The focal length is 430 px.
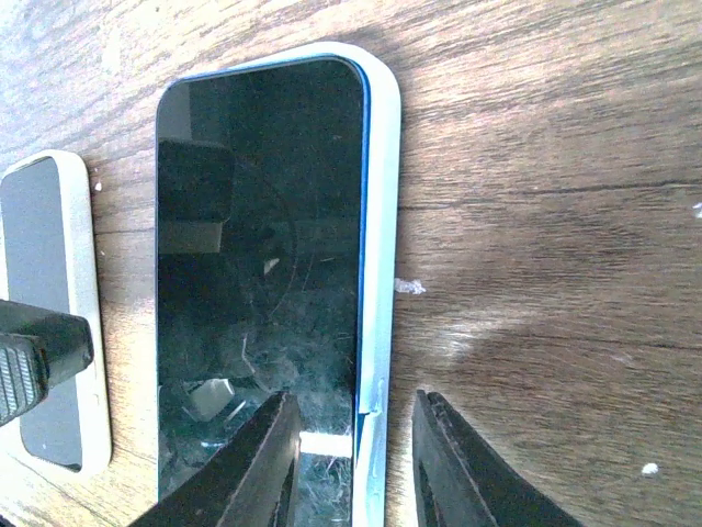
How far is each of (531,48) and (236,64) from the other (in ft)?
0.30

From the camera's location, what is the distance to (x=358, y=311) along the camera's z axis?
0.10 meters

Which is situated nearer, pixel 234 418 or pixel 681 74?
pixel 681 74

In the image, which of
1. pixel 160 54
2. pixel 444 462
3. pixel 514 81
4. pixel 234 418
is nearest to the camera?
pixel 444 462

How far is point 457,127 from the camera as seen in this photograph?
0.10 meters

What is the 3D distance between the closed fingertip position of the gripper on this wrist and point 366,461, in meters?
0.02

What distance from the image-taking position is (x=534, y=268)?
0.302 feet

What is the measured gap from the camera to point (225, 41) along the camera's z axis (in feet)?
0.47

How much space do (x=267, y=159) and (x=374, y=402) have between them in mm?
68

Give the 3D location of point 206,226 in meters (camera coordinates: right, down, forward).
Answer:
(-0.042, -0.011, 0.125)

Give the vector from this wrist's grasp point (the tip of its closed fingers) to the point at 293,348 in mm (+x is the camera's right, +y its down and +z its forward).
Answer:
(-16, -12, 17)

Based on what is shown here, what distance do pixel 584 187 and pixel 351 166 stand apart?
1.97 inches

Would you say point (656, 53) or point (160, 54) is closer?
point (656, 53)

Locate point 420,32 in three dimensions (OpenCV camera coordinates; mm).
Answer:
(18, -57, 104)

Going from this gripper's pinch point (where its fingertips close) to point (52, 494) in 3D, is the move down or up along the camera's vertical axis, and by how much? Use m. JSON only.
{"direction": "down", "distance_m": 0.095}

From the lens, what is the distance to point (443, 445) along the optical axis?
2.72 inches

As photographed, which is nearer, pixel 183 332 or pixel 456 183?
pixel 456 183

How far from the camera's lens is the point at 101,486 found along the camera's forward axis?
0.20 m

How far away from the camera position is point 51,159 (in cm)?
19.1

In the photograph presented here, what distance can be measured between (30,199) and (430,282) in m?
0.20

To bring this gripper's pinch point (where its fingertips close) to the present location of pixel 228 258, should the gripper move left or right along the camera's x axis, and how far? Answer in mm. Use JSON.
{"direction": "left", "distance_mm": 36}

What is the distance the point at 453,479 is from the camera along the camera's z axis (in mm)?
64

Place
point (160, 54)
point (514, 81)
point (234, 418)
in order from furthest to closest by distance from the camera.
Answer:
point (160, 54), point (234, 418), point (514, 81)

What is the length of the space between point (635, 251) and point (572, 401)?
0.03 metres

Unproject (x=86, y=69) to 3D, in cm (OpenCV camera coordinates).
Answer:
(-12.1, -8.9, 19.5)

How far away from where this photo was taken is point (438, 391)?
4.16 inches

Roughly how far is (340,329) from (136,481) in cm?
14.6
